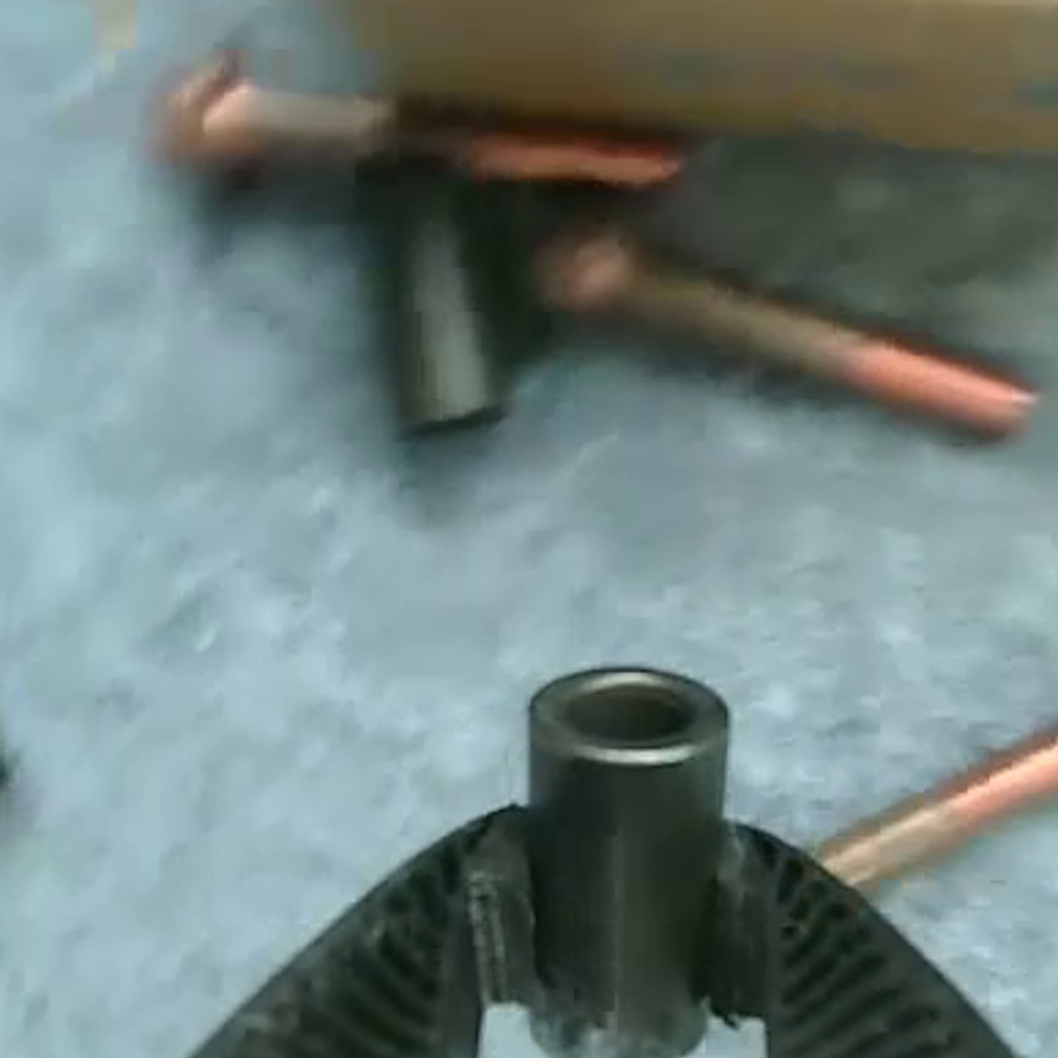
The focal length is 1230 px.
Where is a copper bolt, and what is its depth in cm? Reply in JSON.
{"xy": [591, 274], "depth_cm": 17.9}
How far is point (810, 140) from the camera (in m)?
0.183
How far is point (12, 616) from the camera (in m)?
0.195
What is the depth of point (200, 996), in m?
0.195
